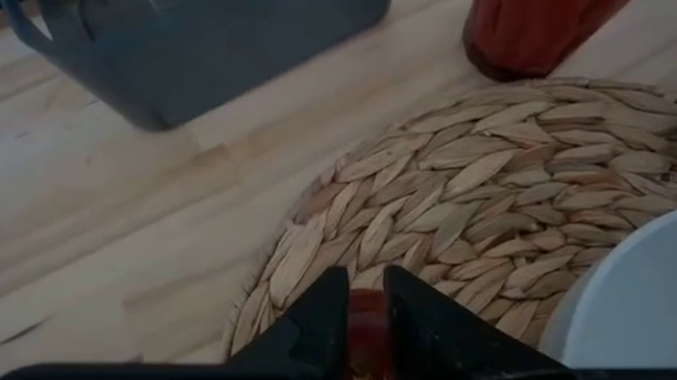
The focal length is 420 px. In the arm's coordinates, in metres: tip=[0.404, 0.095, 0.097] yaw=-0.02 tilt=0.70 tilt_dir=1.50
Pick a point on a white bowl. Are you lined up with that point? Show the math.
White bowl: at (648, 313)
Going straight down, the gripper lands at: (344, 325)
Gap right in the picture ≈ 0.109 m
Gap up in the picture ≈ -0.002 m
Picture right, in the arm's axes = (cos(yaw), sin(yaw)) = (cos(-0.02), sin(-0.02)) = (1.000, -0.020)
Picture up, in the arm's axes = (-sin(yaw), cos(yaw)) = (0.020, 1.000)
Move = gap right * picture right + gap up * picture up = 0.109 * (1.000, -0.020) + (-0.002) * (0.020, 1.000) = (0.109, -0.004) m
New position = tip + move = (0.404, 0.095) + (0.109, -0.004) = (0.513, 0.091) m
Distance to move = sqrt(0.109^2 + (-0.004)^2) = 0.109 m
Lined up (within 0.02 m)? 0.109 >= 0.02, so no
